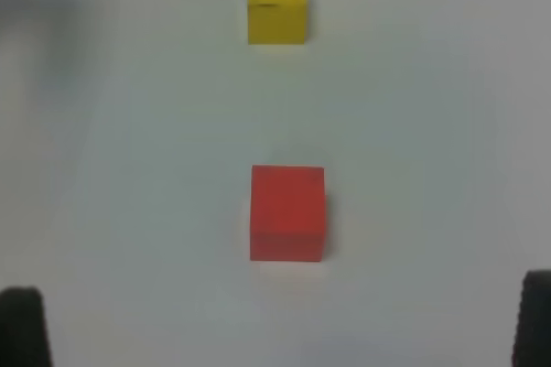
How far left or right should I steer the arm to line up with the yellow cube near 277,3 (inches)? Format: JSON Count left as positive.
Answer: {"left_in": -0.9}
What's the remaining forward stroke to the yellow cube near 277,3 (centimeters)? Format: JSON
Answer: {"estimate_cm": 34.9}
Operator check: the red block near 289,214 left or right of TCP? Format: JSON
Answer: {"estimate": "right"}
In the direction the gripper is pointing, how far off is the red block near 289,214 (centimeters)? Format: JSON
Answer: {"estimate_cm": 21.5}
